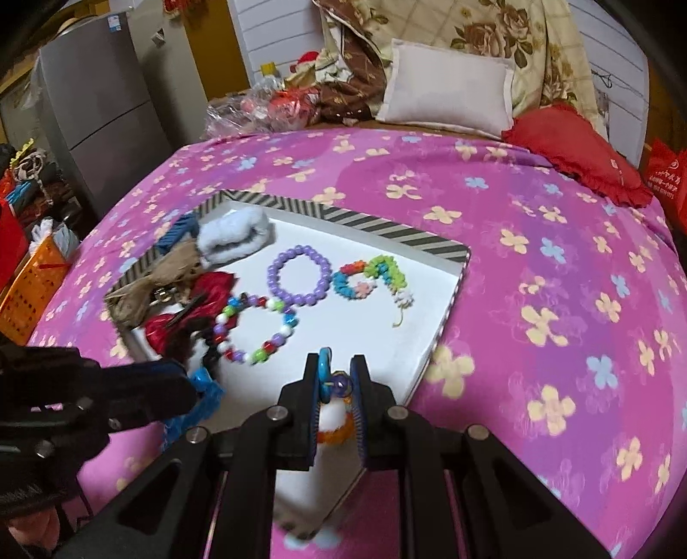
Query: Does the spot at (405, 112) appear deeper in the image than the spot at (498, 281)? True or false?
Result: true
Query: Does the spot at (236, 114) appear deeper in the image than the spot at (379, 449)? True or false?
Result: true
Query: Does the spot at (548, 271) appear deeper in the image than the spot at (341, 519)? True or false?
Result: true
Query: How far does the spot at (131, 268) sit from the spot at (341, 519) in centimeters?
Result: roughly 33.9 cm
